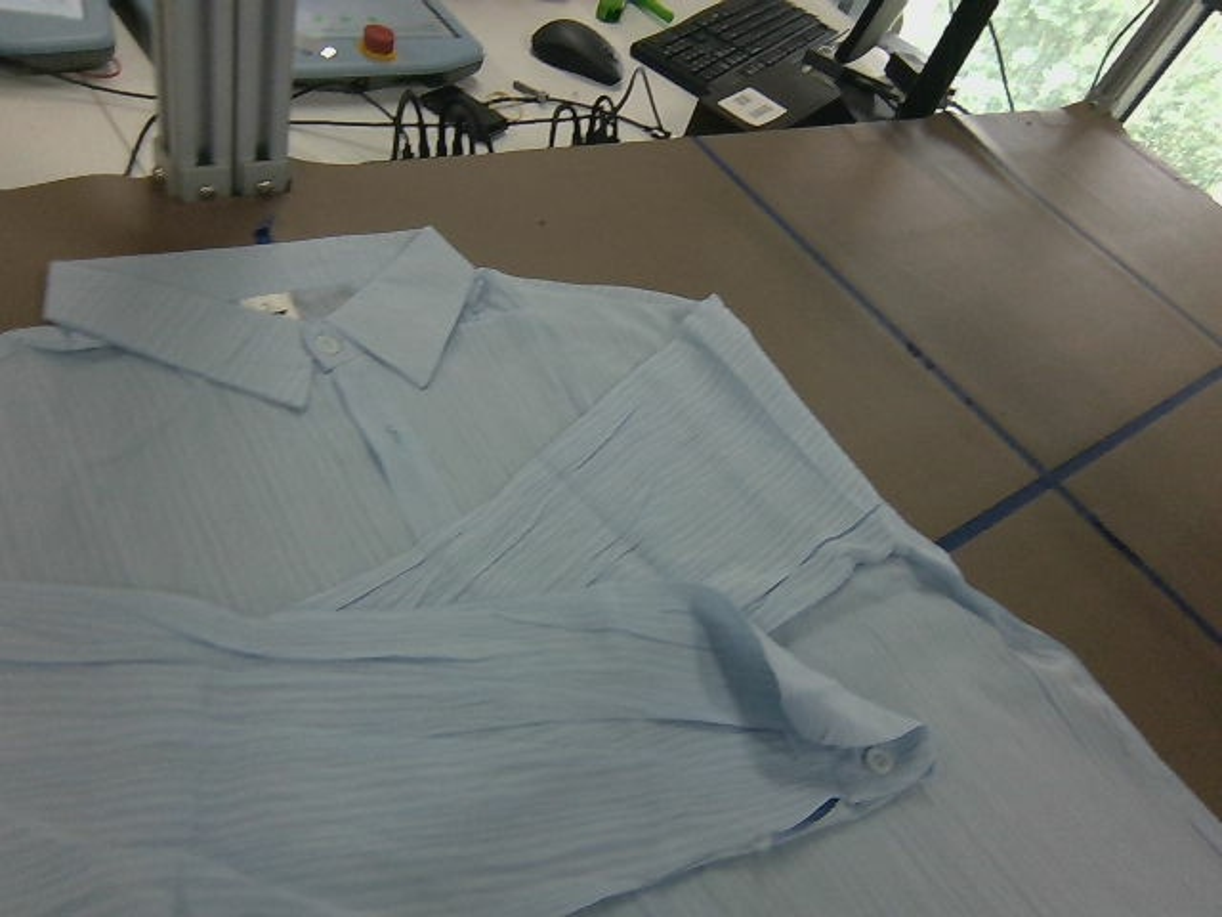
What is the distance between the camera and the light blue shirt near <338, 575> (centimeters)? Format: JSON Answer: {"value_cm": 35.4}
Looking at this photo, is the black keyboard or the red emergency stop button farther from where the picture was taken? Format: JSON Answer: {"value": "black keyboard"}
